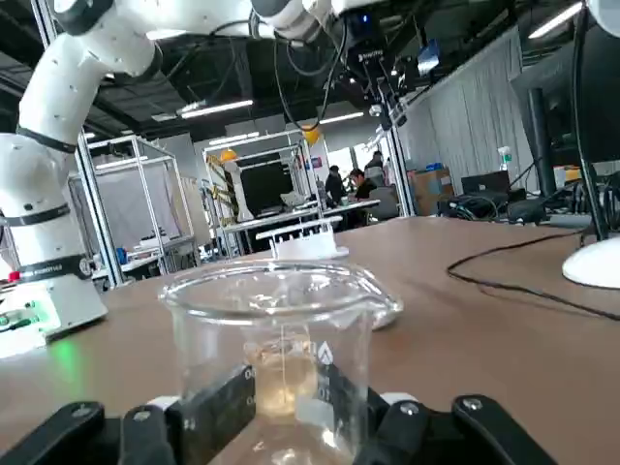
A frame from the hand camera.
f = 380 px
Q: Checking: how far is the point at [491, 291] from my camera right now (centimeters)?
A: About 45.7 cm.
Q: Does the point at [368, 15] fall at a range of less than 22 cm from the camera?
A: No.
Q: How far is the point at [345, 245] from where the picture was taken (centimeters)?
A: About 108.8 cm.
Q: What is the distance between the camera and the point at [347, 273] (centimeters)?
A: About 18.3 cm.
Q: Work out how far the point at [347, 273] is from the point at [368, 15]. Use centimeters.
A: About 44.3 cm.
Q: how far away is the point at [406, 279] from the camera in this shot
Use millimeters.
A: About 596 mm.
